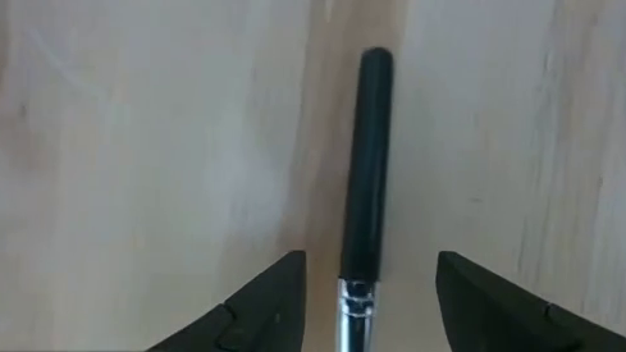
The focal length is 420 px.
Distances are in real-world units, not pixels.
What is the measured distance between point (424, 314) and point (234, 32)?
0.10 m

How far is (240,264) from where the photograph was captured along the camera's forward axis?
0.13 meters

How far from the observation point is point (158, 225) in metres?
0.13

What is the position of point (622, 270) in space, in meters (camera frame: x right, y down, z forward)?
(0.093, 0.028, 0.117)

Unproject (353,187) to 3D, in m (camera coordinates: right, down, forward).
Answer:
(0.012, 0.003, 0.121)

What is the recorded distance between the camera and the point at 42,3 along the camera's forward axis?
139 millimetres

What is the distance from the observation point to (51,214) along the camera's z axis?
0.443 feet

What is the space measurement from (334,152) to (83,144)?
79 millimetres

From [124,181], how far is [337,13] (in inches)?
3.31

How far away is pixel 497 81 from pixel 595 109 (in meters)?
0.03

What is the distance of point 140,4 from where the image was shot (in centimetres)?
13.6

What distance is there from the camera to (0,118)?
13.8 centimetres

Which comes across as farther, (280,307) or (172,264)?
(172,264)

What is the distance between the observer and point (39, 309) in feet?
0.44

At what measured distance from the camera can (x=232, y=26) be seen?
13.3cm

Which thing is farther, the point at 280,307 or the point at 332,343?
the point at 332,343

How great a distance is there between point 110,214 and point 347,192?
7.5cm

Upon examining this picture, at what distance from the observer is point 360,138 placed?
0.400ft

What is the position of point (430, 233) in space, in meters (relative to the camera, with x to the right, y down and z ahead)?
(0.036, 0.017, 0.123)
